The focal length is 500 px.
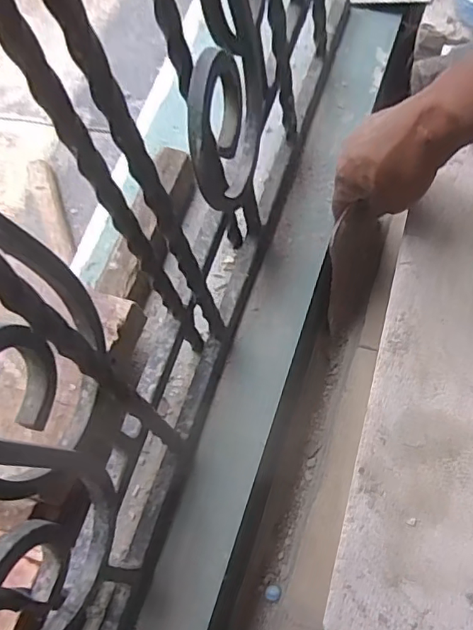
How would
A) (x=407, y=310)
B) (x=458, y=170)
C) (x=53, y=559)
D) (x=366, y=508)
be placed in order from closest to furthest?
(x=53, y=559) < (x=366, y=508) < (x=407, y=310) < (x=458, y=170)

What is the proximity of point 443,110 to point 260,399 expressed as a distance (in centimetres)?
25.5

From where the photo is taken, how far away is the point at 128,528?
0.40m

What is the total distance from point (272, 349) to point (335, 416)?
107 millimetres

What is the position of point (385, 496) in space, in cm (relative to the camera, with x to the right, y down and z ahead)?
(11.4, 14.1, 35.7)

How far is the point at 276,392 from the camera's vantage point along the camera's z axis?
441 mm

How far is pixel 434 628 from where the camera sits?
0.972ft

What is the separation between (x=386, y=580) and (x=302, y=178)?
1.290 ft

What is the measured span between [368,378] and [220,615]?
27.9 cm

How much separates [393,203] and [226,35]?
0.17 m

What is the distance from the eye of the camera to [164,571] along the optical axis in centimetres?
37.2

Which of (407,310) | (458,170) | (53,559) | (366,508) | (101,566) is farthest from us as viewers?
(458,170)

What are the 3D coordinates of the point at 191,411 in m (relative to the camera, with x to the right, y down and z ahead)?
(-0.035, 0.084, 0.425)

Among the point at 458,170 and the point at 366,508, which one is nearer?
the point at 366,508

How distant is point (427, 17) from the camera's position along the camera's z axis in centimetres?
60.7

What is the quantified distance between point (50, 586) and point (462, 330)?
1.180 ft

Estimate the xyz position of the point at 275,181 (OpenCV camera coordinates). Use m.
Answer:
(0.045, -0.115, 0.539)

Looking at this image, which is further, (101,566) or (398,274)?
(398,274)

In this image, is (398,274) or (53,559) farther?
(398,274)

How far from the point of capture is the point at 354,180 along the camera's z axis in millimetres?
457

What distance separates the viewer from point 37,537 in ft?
0.84

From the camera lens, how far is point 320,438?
50.4 centimetres

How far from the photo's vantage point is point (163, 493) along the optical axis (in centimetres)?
39.2
